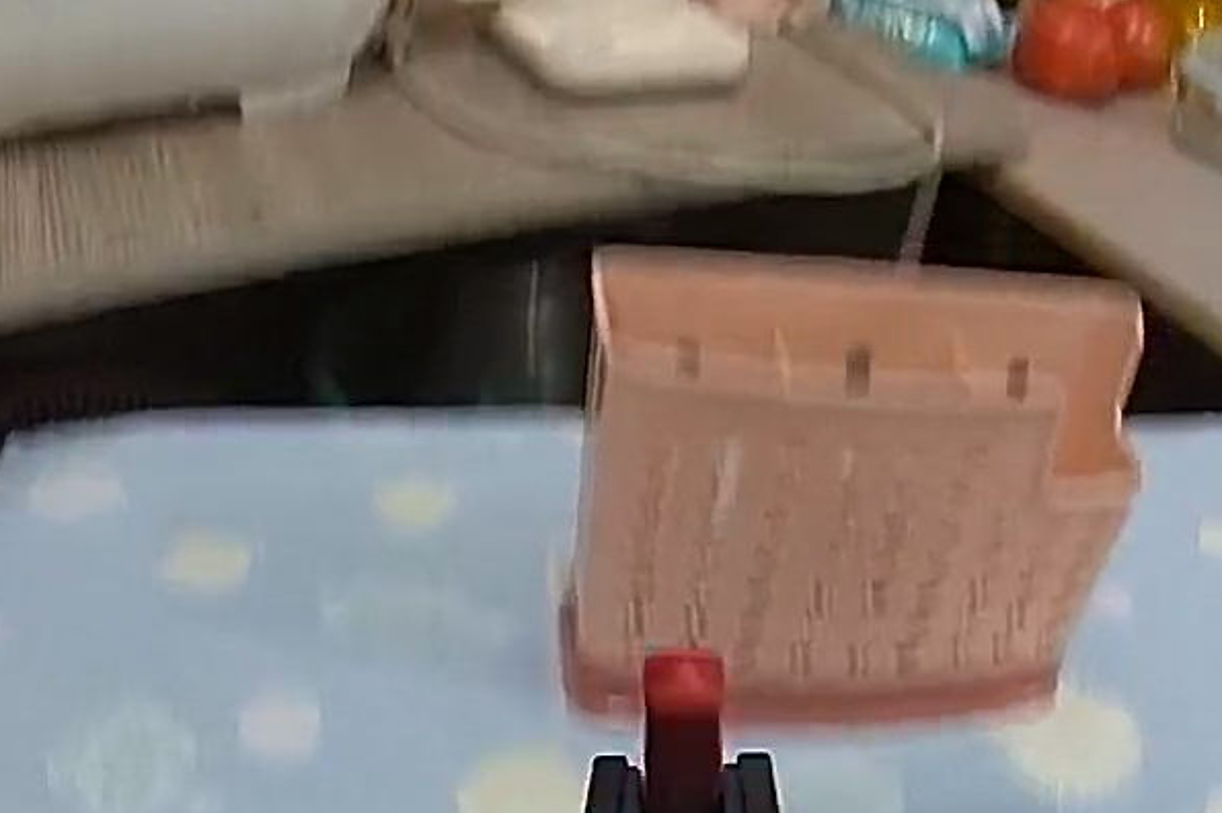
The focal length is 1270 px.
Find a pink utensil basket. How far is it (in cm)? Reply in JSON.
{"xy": [865, 487], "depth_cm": 37.7}
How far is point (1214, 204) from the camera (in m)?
0.789
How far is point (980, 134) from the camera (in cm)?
75.9
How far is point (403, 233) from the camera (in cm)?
58.6
